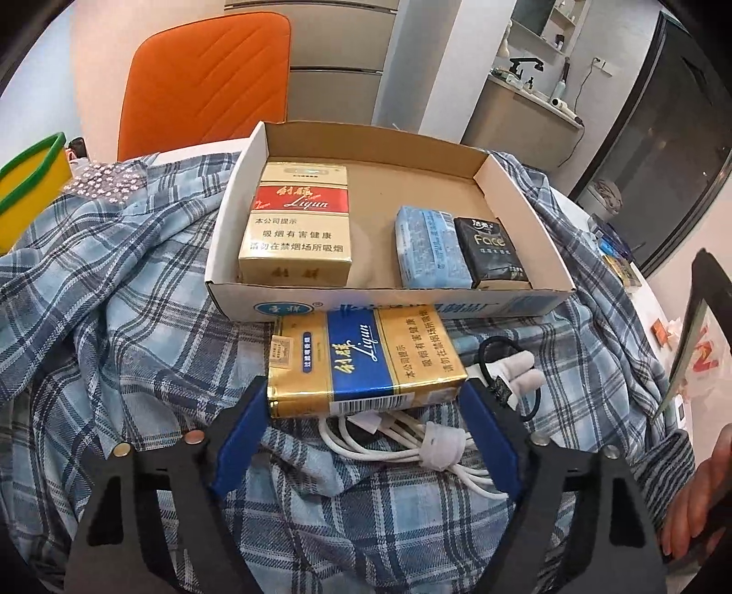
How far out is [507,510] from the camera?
0.115 metres

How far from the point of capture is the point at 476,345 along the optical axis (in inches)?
6.13

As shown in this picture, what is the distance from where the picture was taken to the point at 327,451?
0.378 feet

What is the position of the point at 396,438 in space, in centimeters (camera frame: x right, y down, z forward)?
(1.5, 6.4, 12.4)

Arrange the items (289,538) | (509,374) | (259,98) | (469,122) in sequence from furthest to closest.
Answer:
(469,122) → (259,98) → (509,374) → (289,538)

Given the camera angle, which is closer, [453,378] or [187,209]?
[453,378]

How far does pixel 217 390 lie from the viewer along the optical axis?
128mm

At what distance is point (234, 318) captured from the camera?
14.6 centimetres

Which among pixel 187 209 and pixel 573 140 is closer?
pixel 187 209

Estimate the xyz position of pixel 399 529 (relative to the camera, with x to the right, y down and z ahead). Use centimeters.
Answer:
(1.7, 11.2, 10.6)

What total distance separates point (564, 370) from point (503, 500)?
112mm

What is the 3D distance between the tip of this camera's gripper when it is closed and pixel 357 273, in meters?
0.062

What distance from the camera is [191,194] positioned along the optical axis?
19.8cm

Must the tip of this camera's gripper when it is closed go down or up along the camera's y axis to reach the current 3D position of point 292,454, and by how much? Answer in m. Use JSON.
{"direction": "down", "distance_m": 0.027}

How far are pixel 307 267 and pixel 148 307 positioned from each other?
0.115 metres

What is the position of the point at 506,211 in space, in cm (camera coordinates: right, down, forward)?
(13.9, -9.2, 24.2)

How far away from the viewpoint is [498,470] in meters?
0.069

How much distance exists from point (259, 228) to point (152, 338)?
94mm

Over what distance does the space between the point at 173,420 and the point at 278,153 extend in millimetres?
240

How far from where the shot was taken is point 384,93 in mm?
1187

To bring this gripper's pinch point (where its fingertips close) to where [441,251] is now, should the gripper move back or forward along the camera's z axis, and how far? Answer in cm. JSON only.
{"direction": "forward", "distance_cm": 4.3}

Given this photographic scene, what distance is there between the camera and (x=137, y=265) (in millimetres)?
151

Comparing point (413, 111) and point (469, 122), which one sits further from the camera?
point (469, 122)

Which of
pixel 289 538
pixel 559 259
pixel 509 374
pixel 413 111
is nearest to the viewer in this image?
pixel 289 538

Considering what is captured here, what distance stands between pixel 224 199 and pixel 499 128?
139.2cm

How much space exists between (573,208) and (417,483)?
0.487 meters

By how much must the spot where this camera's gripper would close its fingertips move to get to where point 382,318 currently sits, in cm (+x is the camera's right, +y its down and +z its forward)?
(0.9, -2.8, 1.2)
